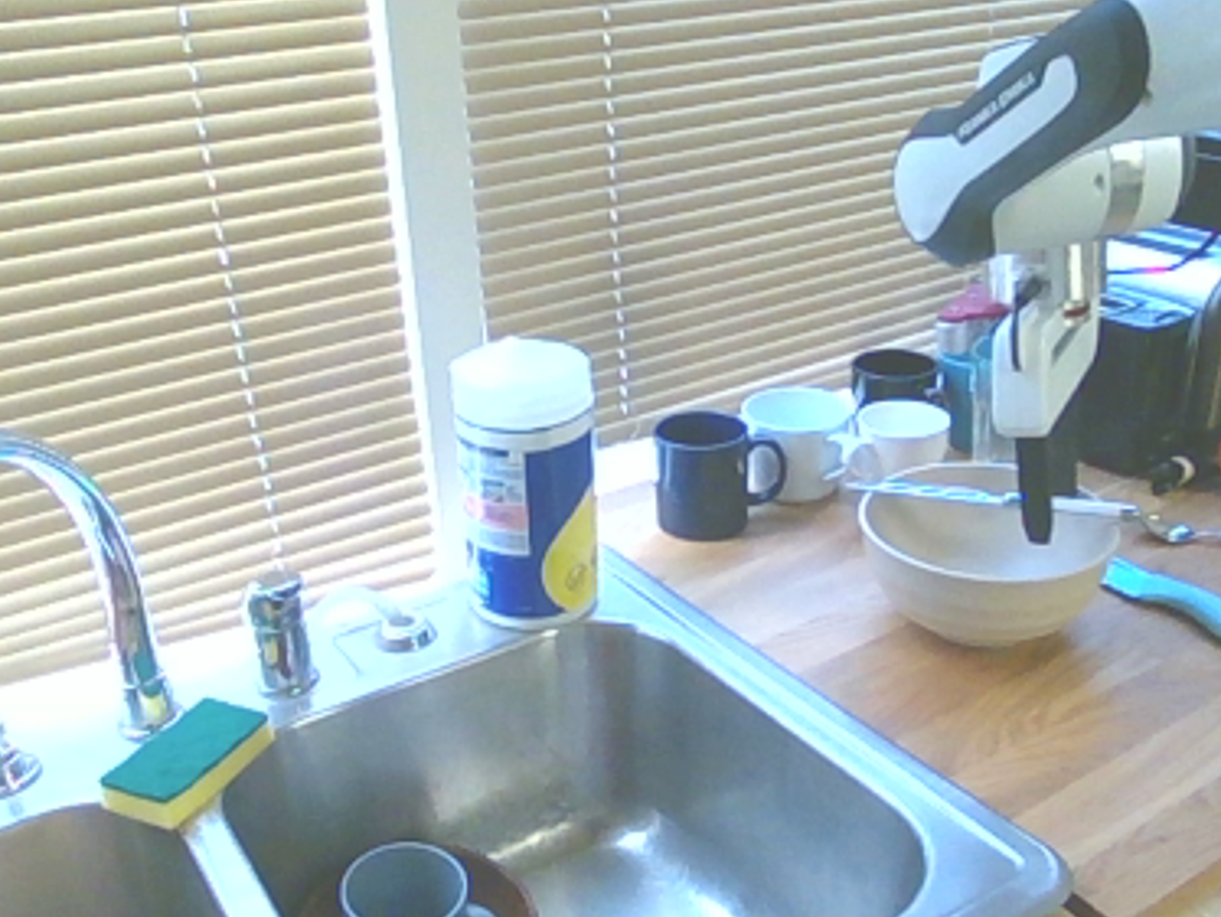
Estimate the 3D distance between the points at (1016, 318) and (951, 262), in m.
0.079
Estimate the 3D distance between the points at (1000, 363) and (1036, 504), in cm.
12.5
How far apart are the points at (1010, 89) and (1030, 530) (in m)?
0.369
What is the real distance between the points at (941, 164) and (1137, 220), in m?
0.134
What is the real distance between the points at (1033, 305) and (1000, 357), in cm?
5.4
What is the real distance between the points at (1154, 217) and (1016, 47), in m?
0.149
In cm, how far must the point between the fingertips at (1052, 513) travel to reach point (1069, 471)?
4.5
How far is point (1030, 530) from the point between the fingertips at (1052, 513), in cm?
4.9
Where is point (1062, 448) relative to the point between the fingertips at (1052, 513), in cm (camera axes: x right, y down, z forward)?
1.5, -4.9, 2.1
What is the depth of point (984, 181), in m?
0.724
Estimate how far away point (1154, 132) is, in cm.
63.3
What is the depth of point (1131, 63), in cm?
60.4
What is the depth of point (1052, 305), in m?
0.889
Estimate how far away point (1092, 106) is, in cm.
62.7
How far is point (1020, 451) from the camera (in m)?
0.908
